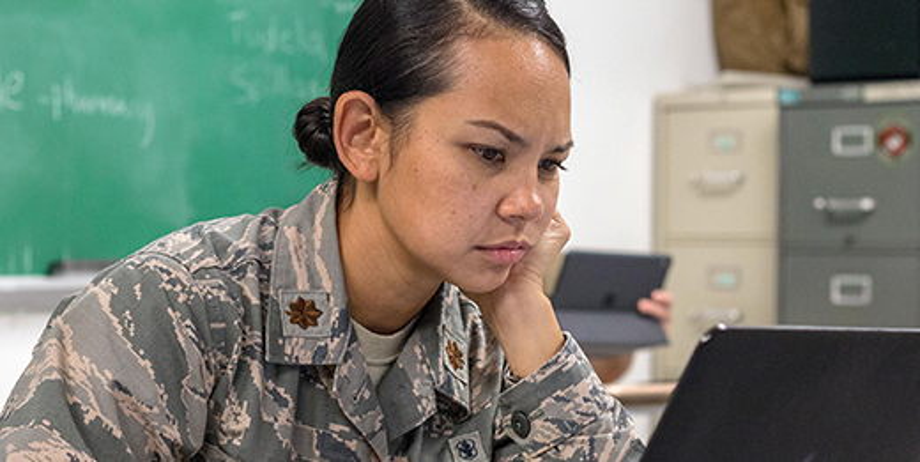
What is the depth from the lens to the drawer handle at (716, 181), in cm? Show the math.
Opposite edges: (688, 181), (744, 178)
True size across the line of sight: about 18.9 cm
Apparent size = sqrt((744 - 688)^2 + (181 - 178)^2) = 56 px
Focal length: about 940 px
Distance = focal length * true size / apparent size = 940 * 18.9 / 56 = 317.2 cm
